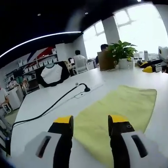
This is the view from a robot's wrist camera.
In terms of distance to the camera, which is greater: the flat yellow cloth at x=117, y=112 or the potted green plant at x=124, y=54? The potted green plant, it's more distant.
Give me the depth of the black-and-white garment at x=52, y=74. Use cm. 93.8 cm.
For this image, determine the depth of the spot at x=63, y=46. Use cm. It's roughly 465.6 cm from the lens.
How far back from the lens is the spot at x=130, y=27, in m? Around 1.504 m.
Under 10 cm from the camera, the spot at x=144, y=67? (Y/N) N
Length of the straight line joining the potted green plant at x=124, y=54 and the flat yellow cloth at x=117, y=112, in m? My estimate is 0.768 m.
